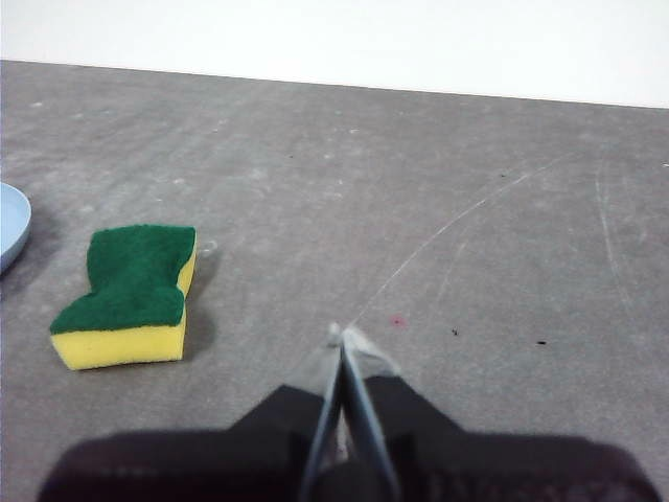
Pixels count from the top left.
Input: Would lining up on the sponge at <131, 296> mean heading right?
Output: No
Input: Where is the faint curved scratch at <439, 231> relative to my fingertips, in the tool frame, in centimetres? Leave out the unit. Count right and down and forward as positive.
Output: [8.3, 5.7, 26.2]
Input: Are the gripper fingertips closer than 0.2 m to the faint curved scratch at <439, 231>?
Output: No
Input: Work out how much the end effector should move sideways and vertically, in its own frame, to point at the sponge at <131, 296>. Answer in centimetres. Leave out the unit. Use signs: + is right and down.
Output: [-11.9, 4.9]
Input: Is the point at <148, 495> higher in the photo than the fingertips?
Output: No
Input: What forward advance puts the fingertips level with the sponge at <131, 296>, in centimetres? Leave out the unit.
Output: 12.4
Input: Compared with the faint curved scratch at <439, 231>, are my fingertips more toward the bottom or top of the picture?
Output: Bottom
